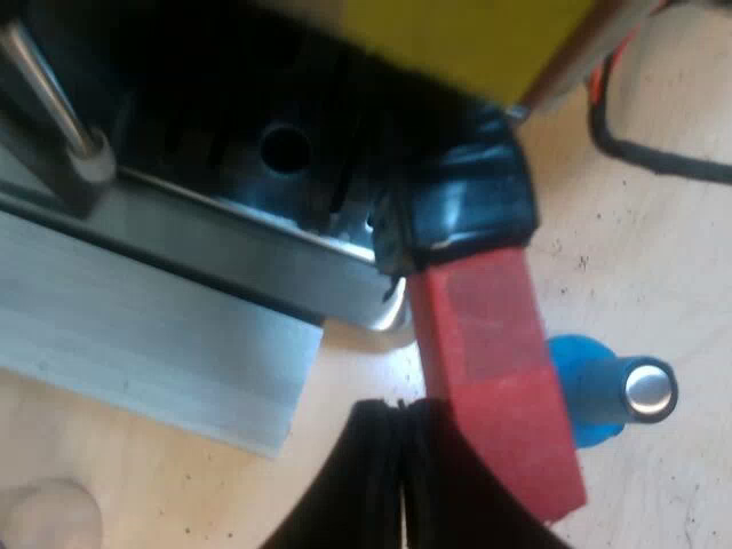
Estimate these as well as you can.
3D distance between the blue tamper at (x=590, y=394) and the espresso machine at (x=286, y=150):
15.4cm
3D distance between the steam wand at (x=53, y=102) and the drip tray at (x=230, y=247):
9.0cm
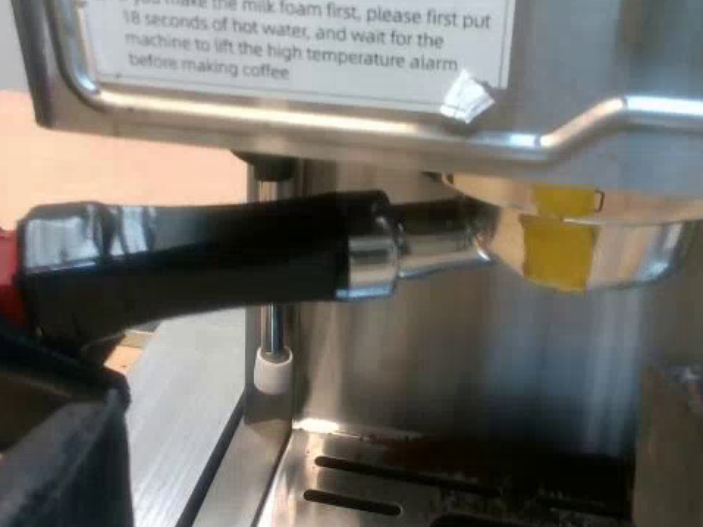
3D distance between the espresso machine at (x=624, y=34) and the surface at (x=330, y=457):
22.5cm
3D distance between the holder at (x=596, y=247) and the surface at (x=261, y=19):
9.1cm
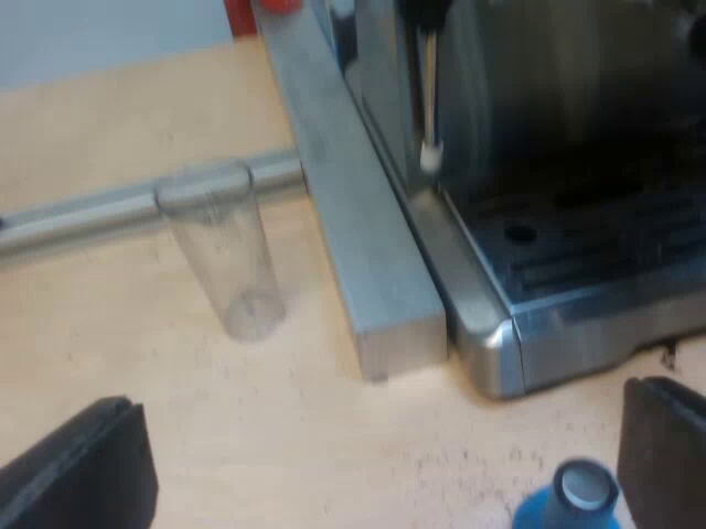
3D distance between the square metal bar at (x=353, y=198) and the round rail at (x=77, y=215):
21.2cm
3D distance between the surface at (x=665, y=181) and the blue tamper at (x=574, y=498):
22.1cm
